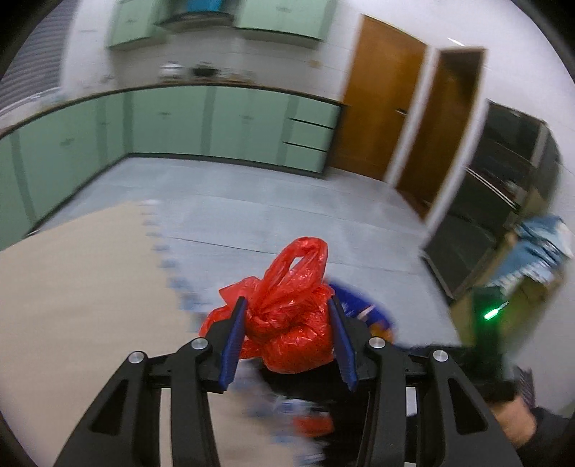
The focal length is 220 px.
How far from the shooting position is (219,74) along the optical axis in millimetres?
1454

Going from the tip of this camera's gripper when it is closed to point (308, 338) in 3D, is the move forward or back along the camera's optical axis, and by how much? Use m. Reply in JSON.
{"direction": "back", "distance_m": 0.023}

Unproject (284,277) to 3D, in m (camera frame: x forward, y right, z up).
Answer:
(0.123, -0.002, -0.018)

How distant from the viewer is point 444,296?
1085 millimetres

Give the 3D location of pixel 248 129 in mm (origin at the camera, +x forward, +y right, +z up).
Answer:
(1694, -343, 995)

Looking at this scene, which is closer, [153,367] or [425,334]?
[153,367]

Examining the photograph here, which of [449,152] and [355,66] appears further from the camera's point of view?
[449,152]

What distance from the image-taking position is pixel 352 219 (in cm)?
153.4

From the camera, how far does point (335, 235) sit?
132.5cm

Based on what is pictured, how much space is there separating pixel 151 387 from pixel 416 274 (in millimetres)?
1431

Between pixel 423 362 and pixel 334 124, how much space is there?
1.967m

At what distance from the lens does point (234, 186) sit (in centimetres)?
155.6

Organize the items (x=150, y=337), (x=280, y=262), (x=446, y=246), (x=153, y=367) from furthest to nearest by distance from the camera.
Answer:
(x=446, y=246) > (x=150, y=337) > (x=280, y=262) > (x=153, y=367)

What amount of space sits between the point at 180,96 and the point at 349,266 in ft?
6.339

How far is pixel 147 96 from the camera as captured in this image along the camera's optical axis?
138.4cm

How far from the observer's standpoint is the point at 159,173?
60.68 inches

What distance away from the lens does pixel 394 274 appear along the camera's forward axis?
1150 mm

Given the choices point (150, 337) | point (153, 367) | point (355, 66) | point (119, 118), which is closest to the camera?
point (153, 367)

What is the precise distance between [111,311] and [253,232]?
1.006 meters

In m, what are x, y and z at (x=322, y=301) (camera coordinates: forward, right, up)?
(0.116, 0.019, -0.031)

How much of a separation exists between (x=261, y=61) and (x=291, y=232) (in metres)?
1.860

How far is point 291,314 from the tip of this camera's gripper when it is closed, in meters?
0.016

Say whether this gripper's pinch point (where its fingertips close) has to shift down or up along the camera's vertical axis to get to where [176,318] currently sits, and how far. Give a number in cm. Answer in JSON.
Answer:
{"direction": "down", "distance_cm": 4.9}

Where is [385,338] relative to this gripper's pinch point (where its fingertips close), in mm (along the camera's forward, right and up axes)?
(102, 119, -79)

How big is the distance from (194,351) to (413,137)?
2772mm

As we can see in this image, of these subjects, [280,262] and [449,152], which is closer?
[280,262]

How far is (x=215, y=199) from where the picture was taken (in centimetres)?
137.2
